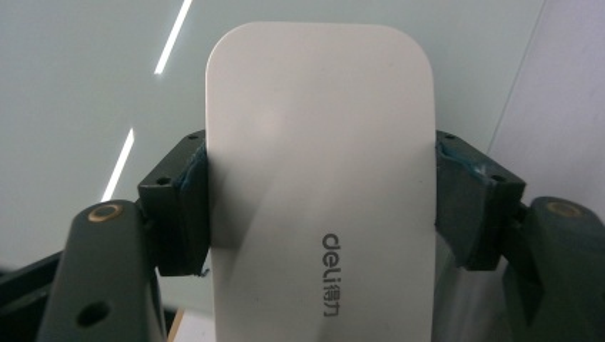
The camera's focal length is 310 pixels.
**Nearer to camera: the point at x=418, y=231, or the point at x=545, y=40?**
the point at x=418, y=231

**Can you tell how far the point at x=246, y=175 is from the camera?**
about 8 cm

**How far apart, point to point, are the point at x=471, y=258 and the point at x=545, y=40?**
about 10 cm

**Checking: how far is the point at x=471, y=242 from my camera right now?**
about 6 cm

**Give an estimate of the distance between the point at x=290, y=211 and the point at x=471, y=242.**
about 4 cm

